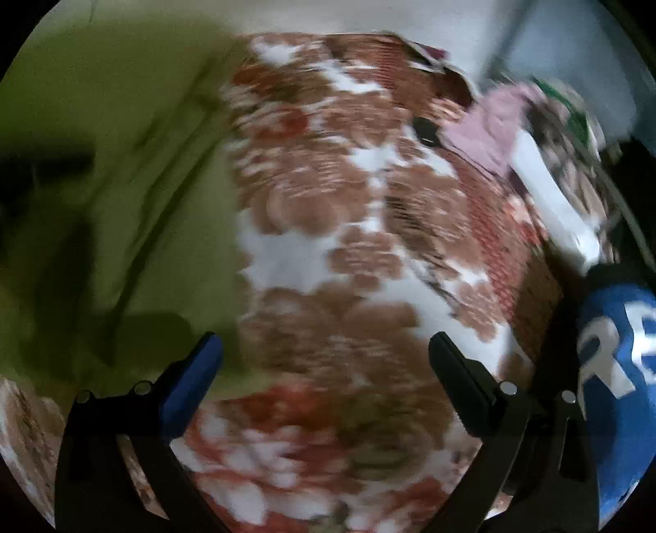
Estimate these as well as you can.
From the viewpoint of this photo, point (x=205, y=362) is 9.0 centimeters away.
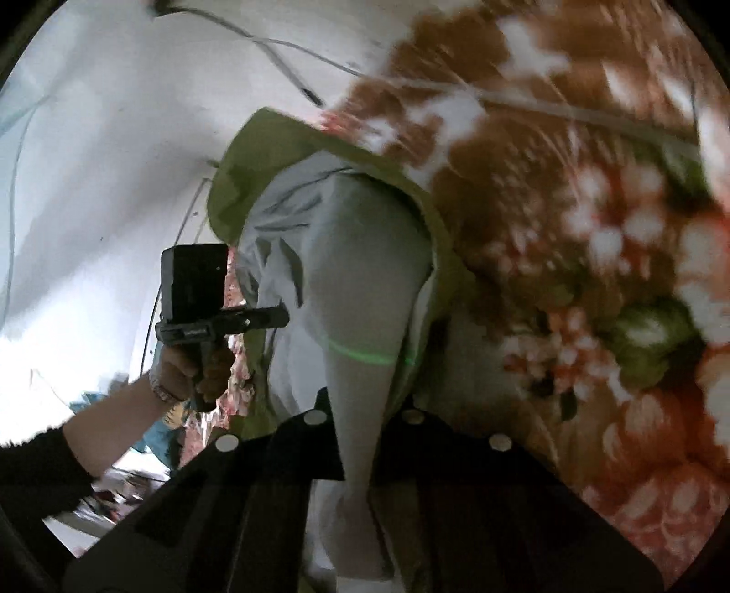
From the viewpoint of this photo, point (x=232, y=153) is 15.5 centimeters away.
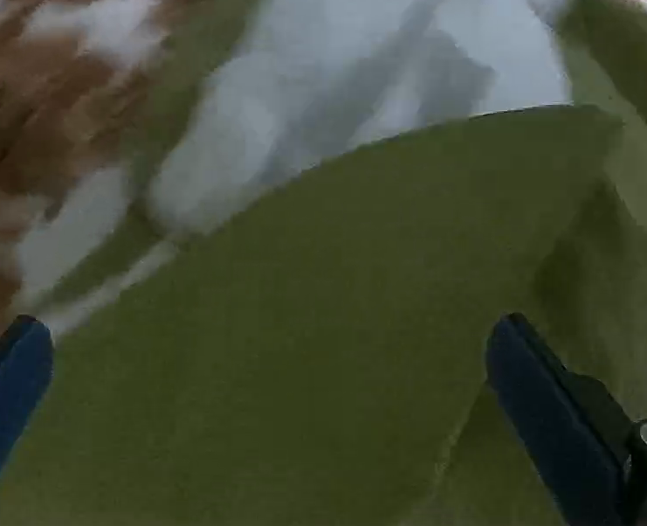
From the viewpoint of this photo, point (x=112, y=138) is 33.9 centimeters away.
